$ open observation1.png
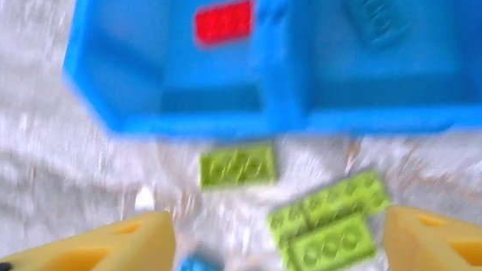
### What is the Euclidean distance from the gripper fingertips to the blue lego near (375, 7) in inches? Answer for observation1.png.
9.6 inches.

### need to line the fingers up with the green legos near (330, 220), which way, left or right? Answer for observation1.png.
Right.

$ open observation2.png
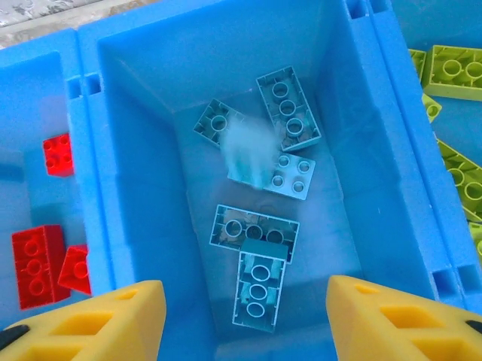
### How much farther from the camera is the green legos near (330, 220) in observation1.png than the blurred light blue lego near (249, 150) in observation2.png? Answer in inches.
1.6 inches.

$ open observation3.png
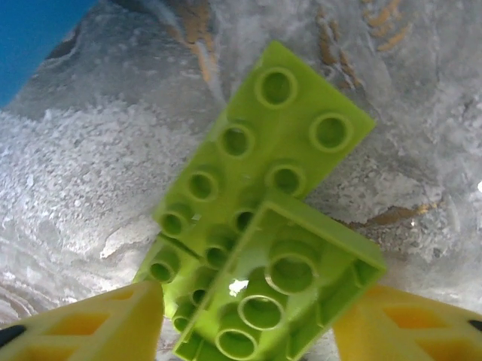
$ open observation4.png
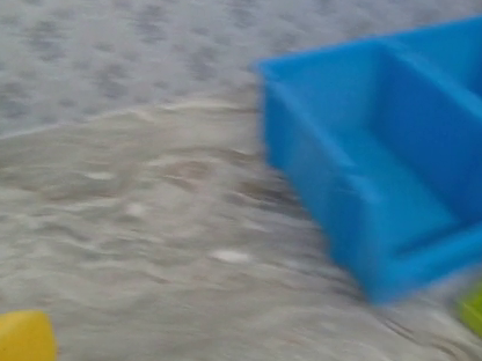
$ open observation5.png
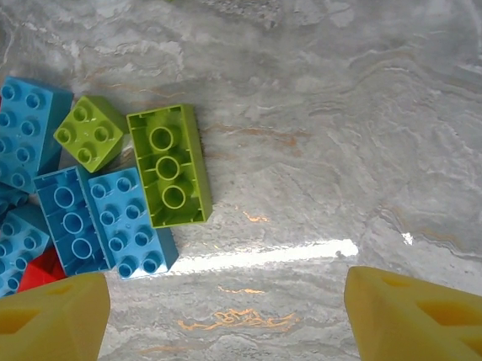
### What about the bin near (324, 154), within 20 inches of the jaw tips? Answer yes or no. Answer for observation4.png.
Yes.

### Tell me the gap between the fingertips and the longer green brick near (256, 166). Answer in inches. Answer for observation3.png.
1.7 inches.

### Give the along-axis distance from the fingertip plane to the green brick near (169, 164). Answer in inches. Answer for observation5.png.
3.7 inches.

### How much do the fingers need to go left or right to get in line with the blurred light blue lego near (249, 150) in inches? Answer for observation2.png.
0.2 inches right.

